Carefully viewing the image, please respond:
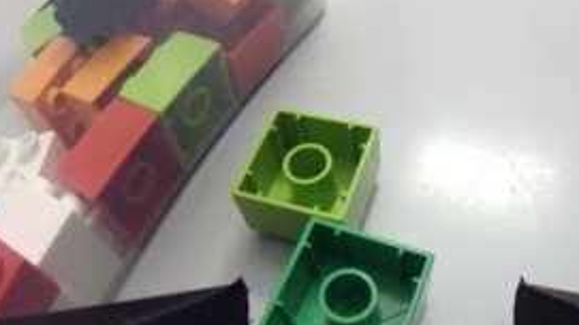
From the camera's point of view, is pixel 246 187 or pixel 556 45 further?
pixel 556 45

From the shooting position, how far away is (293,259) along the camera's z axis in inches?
4.39

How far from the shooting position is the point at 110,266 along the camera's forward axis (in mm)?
136

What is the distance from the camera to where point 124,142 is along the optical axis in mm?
130

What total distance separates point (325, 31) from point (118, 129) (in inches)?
4.16

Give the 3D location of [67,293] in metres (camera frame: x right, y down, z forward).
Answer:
(-0.063, 0.035, 0.121)

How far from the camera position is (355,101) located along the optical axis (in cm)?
17.1

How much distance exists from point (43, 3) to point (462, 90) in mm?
137

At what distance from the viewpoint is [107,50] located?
111 mm

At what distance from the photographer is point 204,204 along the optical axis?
157 mm

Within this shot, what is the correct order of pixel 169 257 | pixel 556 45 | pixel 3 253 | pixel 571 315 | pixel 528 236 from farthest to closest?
pixel 556 45 → pixel 169 257 → pixel 528 236 → pixel 3 253 → pixel 571 315

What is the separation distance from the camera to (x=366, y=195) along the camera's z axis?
13.5 centimetres

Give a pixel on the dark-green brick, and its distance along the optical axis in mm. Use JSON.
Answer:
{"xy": [347, 302], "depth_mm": 116}

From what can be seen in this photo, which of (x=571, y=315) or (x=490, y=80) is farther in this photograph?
(x=490, y=80)

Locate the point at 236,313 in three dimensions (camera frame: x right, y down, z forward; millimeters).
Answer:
(-13, 33, 104)

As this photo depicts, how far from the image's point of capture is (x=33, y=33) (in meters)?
0.09

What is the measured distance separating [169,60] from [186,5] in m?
0.02

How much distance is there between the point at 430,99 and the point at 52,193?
0.413 ft
